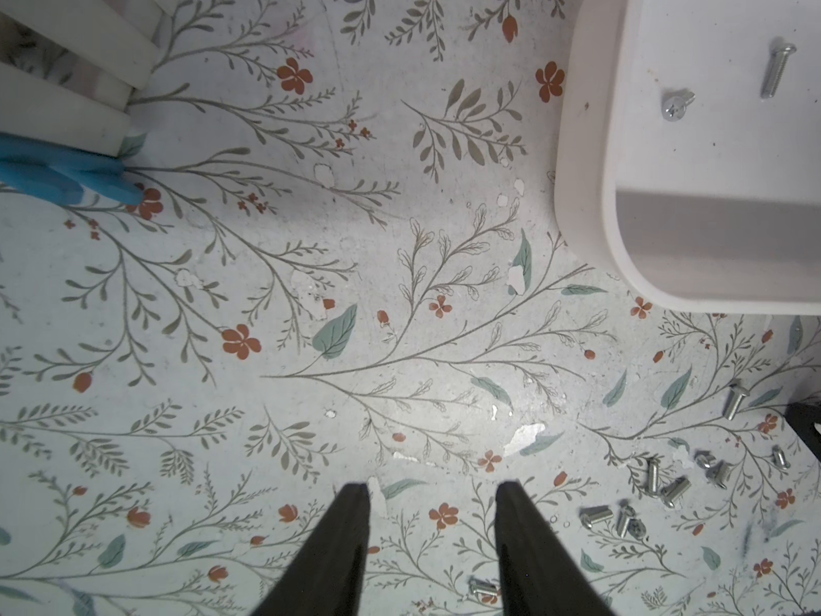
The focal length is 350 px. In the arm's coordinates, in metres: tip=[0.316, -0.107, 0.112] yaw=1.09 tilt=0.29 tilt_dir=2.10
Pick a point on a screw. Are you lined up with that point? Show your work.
Screw: at (778, 60)
Where the gripper would land: (412, 354)
Offset right in the image ~ 0.200 m
Offset up in the image ~ 0.148 m
Image right, in the arm's axes = (cos(yaw), sin(yaw)) = (cos(1.09), sin(1.09)) = (0.462, 0.887)
Image up, in the arm's axes = (-sin(yaw), cos(yaw)) = (-0.887, 0.462)
Move = offset right * image right + offset up * image up = 0.200 * (0.462, 0.887) + 0.148 * (-0.887, 0.462) = (-0.039, 0.246) m
Target = tip + move = (0.316, -0.107) + (-0.039, 0.246) = (0.277, 0.139) m
Length of the move = sqrt((-0.039)**2 + 0.246**2) = 0.249 m
Lined up (within 0.02 m)? 0.249 >= 0.02, so no
